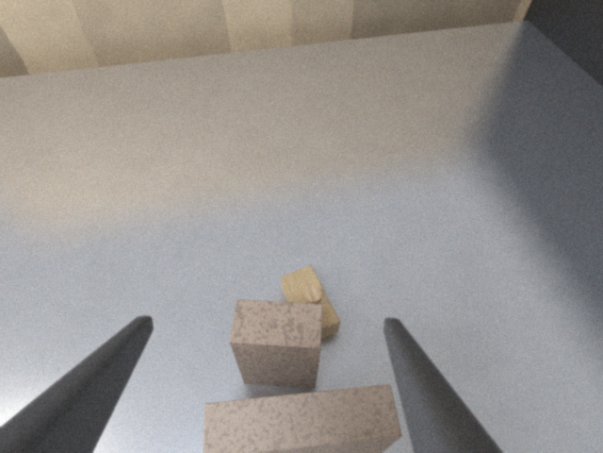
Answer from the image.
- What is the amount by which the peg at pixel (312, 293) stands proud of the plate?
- 0.9 cm
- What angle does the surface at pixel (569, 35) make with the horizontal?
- 90 deg
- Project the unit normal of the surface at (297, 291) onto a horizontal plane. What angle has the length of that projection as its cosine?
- 90 deg
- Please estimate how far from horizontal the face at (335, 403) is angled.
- 0 deg
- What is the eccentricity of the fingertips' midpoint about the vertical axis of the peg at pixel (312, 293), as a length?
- 12.6 cm
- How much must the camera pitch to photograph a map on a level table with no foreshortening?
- 37 deg
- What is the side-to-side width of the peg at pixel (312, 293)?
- 1.6 cm
